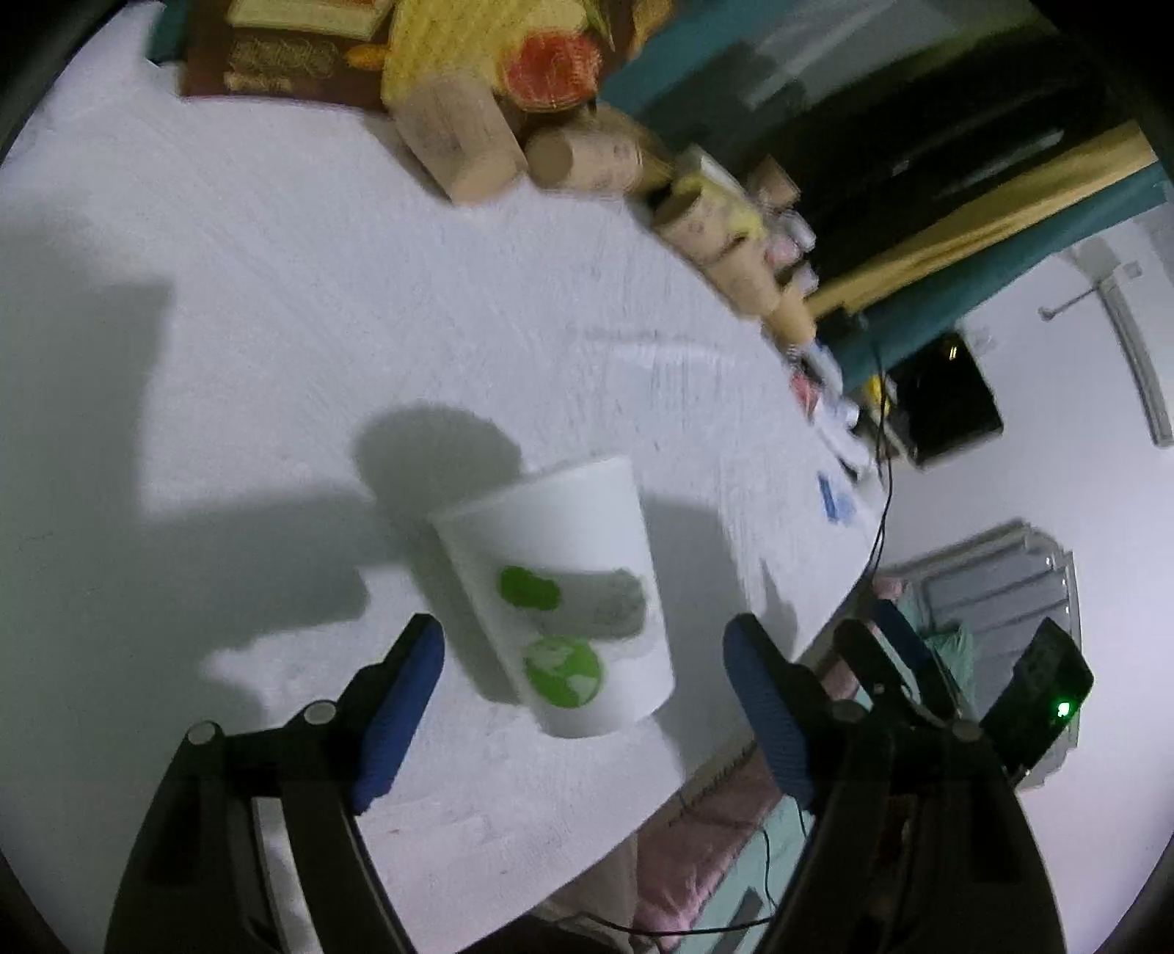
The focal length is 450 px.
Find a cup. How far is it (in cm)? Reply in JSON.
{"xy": [552, 558], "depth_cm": 12.3}
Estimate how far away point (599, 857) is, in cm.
15.3
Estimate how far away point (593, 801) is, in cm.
16.4
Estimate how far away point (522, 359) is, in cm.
22.7
